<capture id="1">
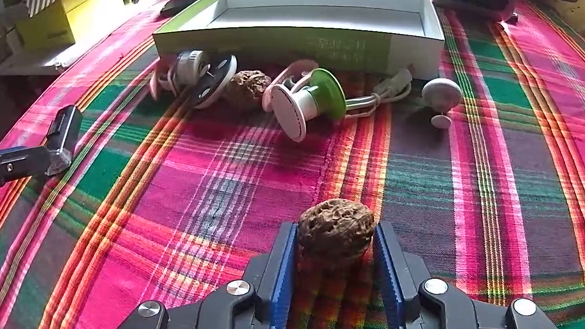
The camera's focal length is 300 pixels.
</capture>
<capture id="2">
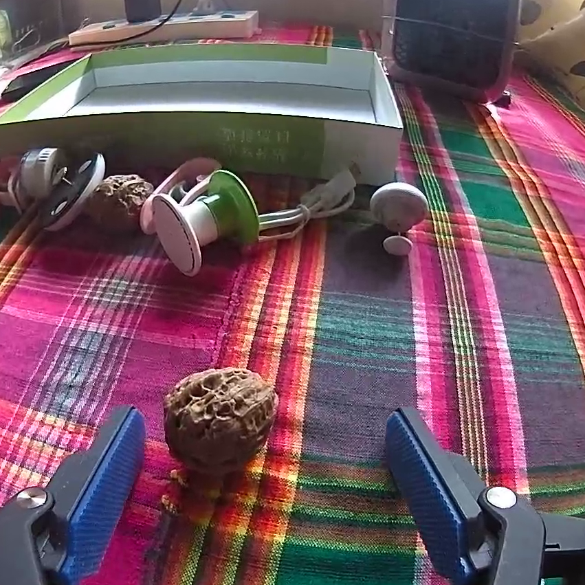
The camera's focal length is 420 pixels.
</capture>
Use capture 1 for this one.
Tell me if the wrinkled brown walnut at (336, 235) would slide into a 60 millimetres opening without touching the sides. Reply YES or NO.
YES.

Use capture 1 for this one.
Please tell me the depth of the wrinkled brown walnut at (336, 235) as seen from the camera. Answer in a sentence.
Looking through the camera, the wrinkled brown walnut at (336, 235) is about 102 millimetres away.

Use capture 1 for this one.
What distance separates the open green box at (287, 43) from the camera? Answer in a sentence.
The range from the camera to the open green box at (287, 43) is 206 millimetres.

